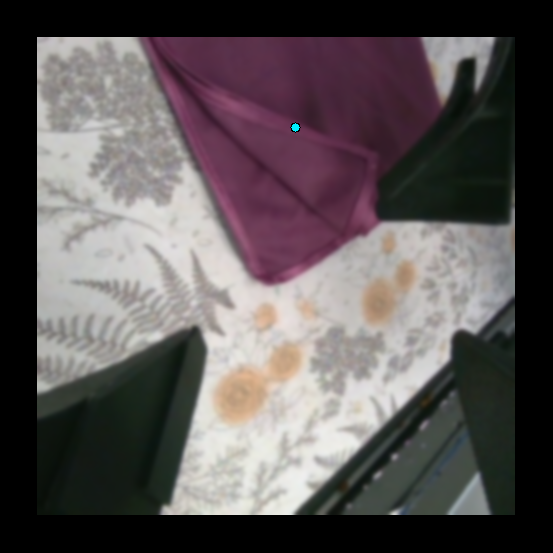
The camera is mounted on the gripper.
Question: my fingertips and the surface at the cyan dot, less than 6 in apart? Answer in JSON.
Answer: {"estimate": false}

